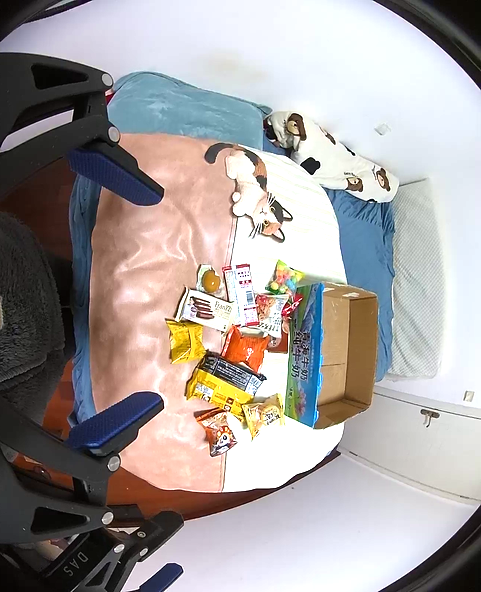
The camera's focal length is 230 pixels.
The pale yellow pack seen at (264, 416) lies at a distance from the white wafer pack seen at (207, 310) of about 0.256m.
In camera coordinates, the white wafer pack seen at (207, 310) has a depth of 0.430m.
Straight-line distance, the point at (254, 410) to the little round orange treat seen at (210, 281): 0.283m.
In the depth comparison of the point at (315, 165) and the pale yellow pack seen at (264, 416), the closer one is the pale yellow pack seen at (264, 416).
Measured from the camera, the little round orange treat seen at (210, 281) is 0.447m away.
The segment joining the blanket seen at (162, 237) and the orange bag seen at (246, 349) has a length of 0.274m.
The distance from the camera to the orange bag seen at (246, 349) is 0.444m.
